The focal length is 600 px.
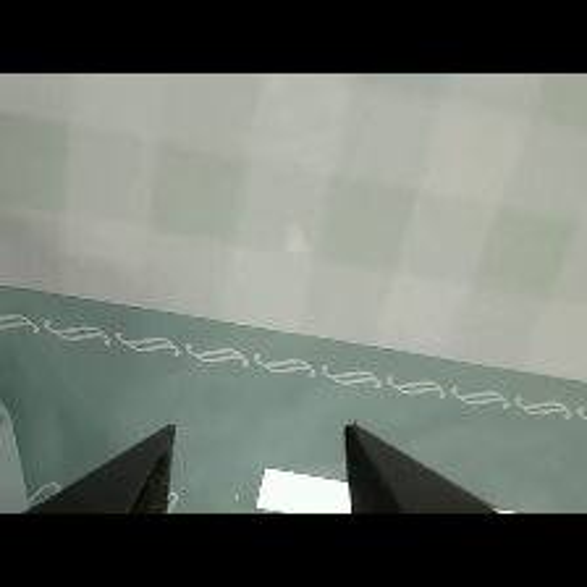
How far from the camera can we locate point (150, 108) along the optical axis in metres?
0.269

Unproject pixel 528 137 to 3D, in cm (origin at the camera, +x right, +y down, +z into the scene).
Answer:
(12.4, -8.6, 27.4)

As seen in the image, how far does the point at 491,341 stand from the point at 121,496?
233mm

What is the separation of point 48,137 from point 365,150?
145 mm

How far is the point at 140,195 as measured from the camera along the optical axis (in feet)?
0.933

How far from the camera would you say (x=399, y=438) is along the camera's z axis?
0.333 metres

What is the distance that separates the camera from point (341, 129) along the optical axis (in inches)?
10.71

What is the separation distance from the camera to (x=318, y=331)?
1.021 feet

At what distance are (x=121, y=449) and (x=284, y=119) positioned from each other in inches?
7.75

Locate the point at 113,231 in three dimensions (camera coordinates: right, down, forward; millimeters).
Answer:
(-68, -46, 291)

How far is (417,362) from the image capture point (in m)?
0.317

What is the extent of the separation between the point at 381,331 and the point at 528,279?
7.6 centimetres

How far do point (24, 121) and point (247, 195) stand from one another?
105mm

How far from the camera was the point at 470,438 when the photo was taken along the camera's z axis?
0.332m

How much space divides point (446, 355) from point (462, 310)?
25 millimetres

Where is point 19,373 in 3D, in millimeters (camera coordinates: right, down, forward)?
(-125, 25, 321)

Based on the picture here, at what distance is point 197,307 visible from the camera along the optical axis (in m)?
0.307

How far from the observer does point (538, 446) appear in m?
0.333
